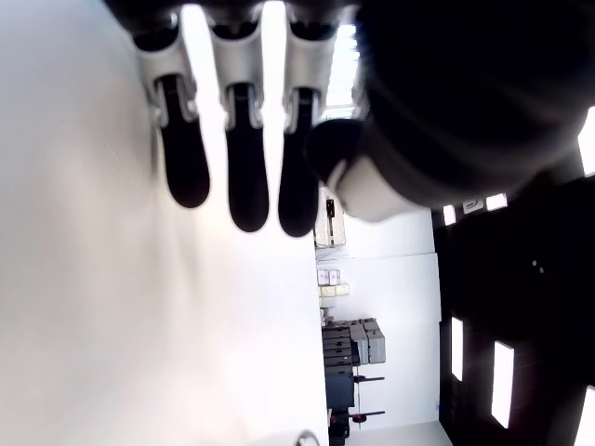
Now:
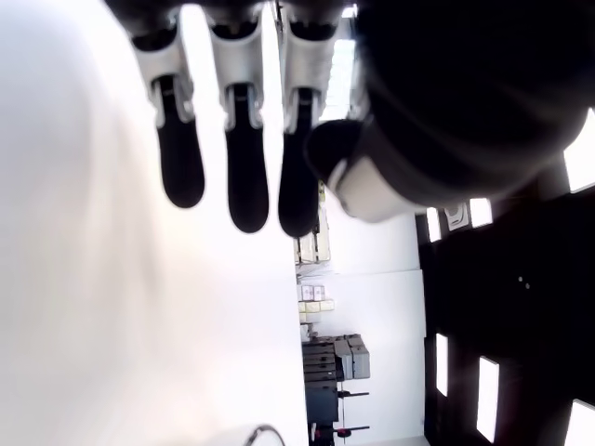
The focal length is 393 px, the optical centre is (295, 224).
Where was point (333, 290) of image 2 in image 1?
[348, 274]
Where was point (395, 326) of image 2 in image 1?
[410, 310]
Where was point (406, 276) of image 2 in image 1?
[421, 259]
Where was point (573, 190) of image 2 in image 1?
[587, 173]
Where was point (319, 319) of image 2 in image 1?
[334, 303]
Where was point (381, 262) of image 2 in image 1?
[396, 245]
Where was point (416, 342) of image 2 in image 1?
[431, 326]
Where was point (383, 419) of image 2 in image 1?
[398, 404]
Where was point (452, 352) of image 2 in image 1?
[467, 336]
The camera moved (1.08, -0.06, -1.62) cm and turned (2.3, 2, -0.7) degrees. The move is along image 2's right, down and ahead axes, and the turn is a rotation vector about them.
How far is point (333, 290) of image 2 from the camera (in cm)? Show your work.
Same point in image 1: (348, 274)
Lens distortion: small
With the camera's turn undone = (348, 274) rotated by (-2.3, -2, 0.7) degrees = (334, 290)
Shift in x = 334 − 333 = 1 px, too small to triangulate
Estimated depth ≈ 417.8 cm
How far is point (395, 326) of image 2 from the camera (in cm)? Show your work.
Same point in image 1: (410, 310)
Lens distortion: too large to triangulate
Estimated depth ≈ 409.0 cm
